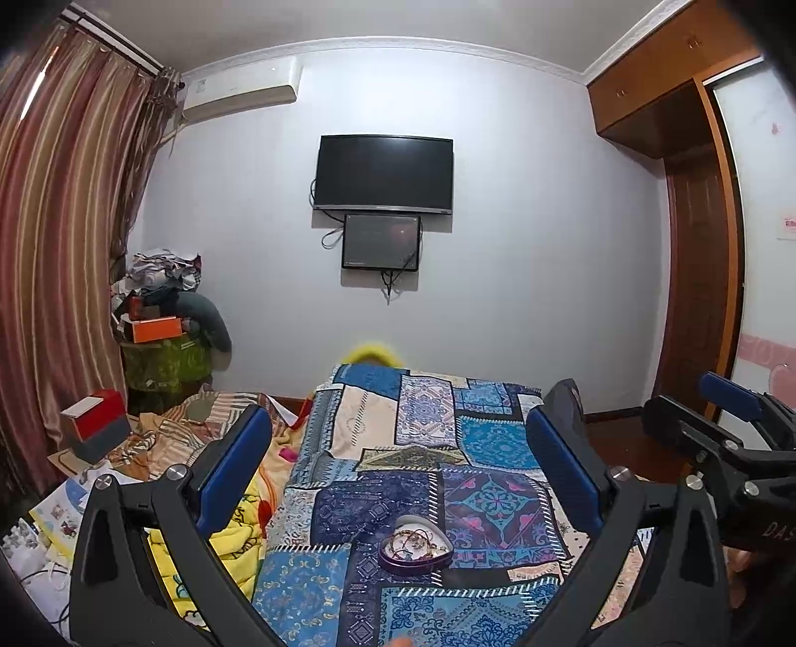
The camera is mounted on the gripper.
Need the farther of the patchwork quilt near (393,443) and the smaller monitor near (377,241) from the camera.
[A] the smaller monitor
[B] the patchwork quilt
A
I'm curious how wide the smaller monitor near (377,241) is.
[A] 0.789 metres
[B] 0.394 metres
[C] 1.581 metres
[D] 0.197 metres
B
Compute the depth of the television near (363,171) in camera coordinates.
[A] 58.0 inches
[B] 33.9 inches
A
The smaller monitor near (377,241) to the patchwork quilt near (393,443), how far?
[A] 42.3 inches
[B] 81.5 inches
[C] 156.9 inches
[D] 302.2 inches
A
